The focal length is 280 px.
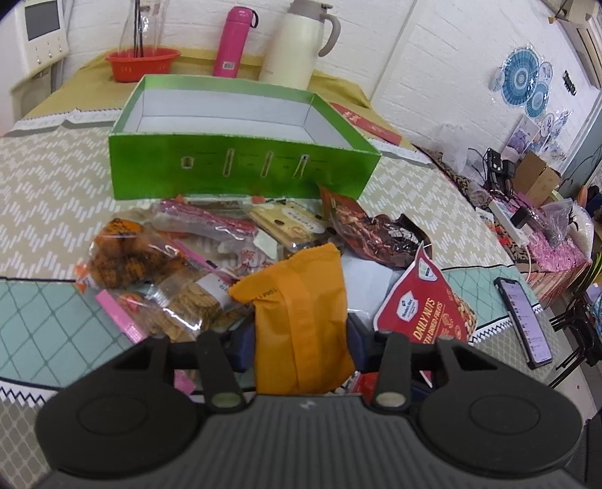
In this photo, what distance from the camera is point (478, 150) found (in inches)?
35.90

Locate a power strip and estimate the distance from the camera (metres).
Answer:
[506, 216], 0.741 metres

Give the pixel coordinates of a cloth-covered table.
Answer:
[45,196]

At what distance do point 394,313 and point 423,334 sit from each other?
1.19 inches

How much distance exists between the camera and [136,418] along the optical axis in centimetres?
4.5

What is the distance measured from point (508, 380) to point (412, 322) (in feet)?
0.490

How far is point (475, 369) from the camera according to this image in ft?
0.242

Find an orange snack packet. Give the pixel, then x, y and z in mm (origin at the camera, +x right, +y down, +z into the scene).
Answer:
(305, 320), at (-2, 35, 138)

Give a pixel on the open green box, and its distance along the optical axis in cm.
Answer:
(241, 169), 24.9 cm

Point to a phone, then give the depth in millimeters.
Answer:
(525,320), 288 millimeters

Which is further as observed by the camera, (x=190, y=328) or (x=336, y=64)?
(x=336, y=64)

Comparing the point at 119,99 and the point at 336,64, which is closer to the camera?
the point at 119,99

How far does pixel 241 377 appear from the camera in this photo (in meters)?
0.158

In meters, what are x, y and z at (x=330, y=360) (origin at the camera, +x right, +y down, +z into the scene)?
(0.011, 0.058, 0.138)

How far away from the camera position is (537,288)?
81.8 cm

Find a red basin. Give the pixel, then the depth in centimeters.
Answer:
(141,64), 40.2 centimeters

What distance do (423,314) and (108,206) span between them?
0.293 metres

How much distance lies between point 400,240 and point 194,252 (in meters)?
0.201

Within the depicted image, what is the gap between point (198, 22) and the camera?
491 mm

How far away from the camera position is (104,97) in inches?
13.95

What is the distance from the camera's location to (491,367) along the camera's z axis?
0.067 meters

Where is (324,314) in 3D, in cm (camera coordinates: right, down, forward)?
(0.7, 3.3, 14.4)

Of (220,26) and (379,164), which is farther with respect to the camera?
(220,26)
